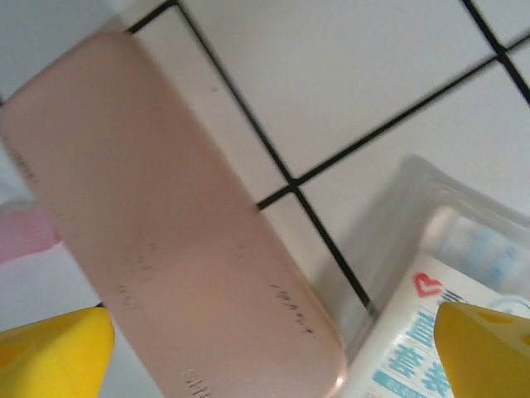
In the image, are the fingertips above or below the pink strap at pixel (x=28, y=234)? below
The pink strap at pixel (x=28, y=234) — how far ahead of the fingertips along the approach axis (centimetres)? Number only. 6.8
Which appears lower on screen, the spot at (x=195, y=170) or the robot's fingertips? the robot's fingertips
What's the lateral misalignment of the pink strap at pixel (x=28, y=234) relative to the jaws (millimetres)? left by 120
